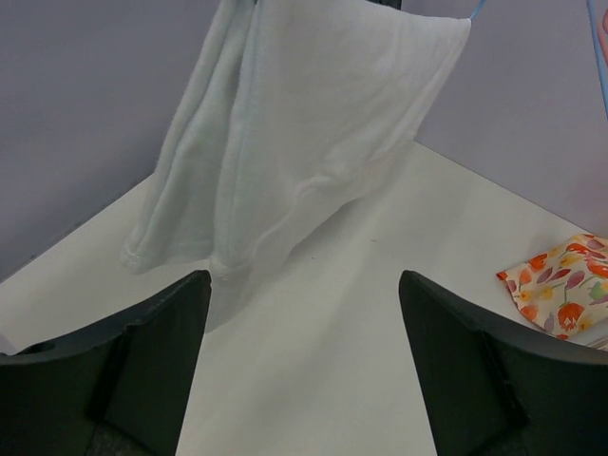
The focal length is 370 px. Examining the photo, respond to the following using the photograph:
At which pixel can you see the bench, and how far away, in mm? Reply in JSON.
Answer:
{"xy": [323, 380], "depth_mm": 478}

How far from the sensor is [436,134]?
725mm

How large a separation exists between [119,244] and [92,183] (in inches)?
4.83

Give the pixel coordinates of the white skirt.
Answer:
(294, 123)

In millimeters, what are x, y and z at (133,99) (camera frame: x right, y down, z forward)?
(-271, -207, 574)

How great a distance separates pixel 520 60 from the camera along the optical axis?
557 millimetres

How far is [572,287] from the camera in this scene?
0.517 m

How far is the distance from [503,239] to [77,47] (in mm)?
701

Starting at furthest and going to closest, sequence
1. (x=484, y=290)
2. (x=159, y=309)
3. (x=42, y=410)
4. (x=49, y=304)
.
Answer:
(x=484, y=290), (x=49, y=304), (x=159, y=309), (x=42, y=410)

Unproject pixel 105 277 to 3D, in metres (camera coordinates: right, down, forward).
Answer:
(-0.287, 0.065, 0.525)

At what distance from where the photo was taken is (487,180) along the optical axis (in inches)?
28.43

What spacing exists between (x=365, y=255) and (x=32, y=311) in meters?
0.474

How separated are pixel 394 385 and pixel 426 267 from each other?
19.6 centimetres

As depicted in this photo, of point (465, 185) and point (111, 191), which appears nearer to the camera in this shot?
point (111, 191)

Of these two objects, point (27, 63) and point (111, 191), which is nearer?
point (27, 63)

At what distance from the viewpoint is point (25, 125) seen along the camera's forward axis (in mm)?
463

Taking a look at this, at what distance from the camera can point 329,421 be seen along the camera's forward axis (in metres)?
0.452

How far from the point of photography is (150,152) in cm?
66.5

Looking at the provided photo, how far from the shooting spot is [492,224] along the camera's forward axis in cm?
65.9
